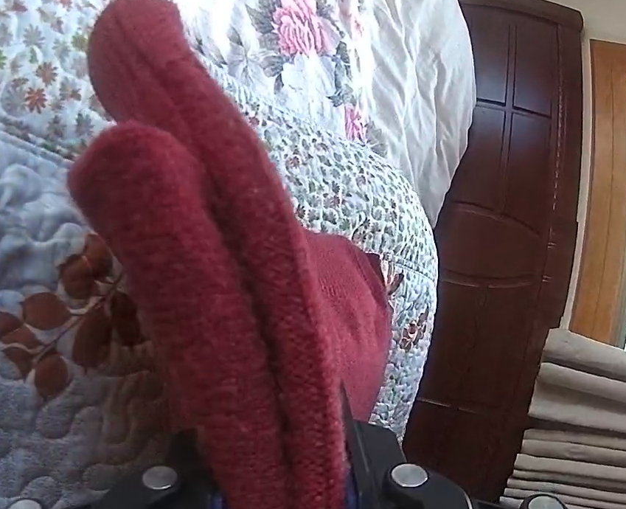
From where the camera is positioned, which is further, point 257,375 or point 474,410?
point 474,410

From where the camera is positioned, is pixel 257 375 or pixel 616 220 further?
pixel 616 220

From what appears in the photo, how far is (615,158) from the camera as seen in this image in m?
1.144

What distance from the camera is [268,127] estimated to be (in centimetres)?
43.3

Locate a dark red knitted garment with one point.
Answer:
[224, 245]

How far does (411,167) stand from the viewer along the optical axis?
0.932 metres

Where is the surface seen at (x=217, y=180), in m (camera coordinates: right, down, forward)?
(-0.019, -0.015, 0.088)

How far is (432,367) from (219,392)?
117.7 centimetres

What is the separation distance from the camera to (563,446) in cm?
99.2

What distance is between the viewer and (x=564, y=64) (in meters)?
1.198

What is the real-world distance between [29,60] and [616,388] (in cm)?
124.7

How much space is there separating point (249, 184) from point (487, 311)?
1.185 m

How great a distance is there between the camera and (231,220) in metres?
0.088

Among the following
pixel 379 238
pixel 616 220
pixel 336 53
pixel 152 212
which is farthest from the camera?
pixel 616 220

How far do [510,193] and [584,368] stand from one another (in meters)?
0.517

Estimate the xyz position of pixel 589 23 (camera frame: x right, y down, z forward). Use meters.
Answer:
(0.976, -0.808, 1.217)

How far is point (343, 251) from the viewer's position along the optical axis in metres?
0.466

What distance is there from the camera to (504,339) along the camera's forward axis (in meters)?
1.135
